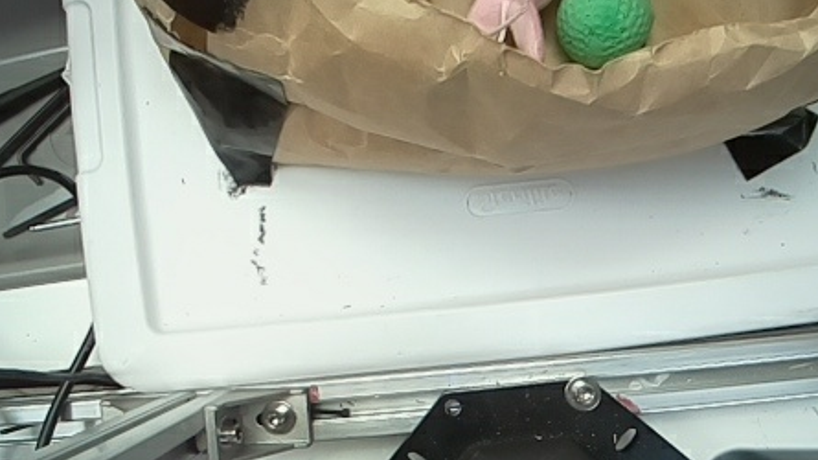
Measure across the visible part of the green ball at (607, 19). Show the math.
Real size: about 3.9 cm
Edges: (557, 19), (651, 19)
Size in pixels = 651 - 557 = 94 px
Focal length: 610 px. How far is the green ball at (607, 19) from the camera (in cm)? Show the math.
Distance = focal length * real size / size in pixels = 610 * 3.9 / 94 = 25.3 cm
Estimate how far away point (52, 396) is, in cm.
32.5
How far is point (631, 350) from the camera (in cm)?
28.7
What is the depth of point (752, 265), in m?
0.277
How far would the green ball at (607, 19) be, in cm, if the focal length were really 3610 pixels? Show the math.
Distance = focal length * real size / size in pixels = 3610 * 3.9 / 94 = 149.8 cm
